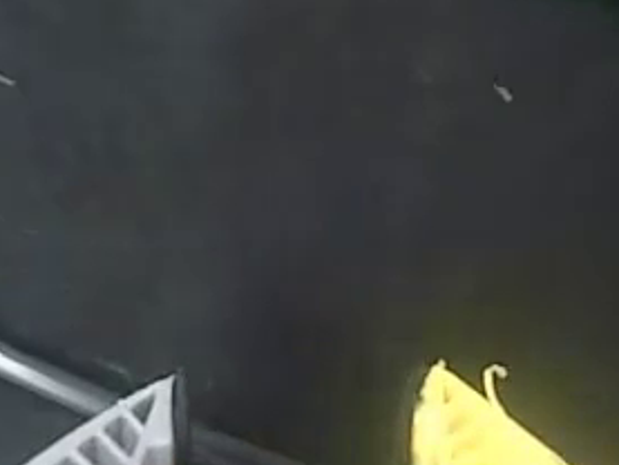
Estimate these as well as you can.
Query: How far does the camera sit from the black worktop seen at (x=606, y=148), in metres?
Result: Maybe 0.158 metres.
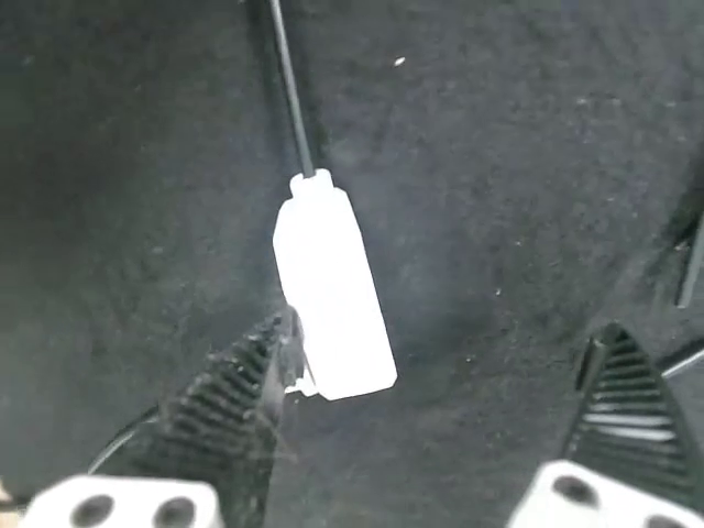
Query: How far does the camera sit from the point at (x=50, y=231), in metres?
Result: Maybe 0.135 metres.
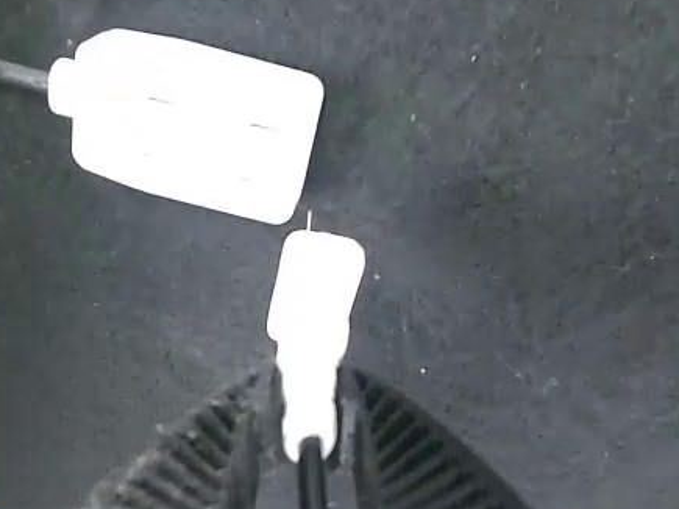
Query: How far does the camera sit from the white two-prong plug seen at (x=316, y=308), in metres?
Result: Maybe 0.122 metres.
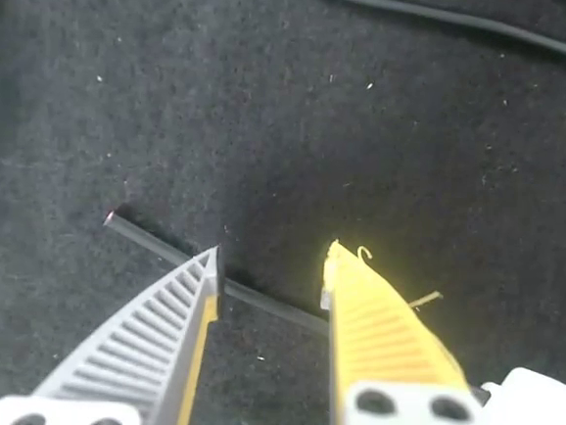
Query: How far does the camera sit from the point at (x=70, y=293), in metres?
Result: Maybe 0.135 metres.
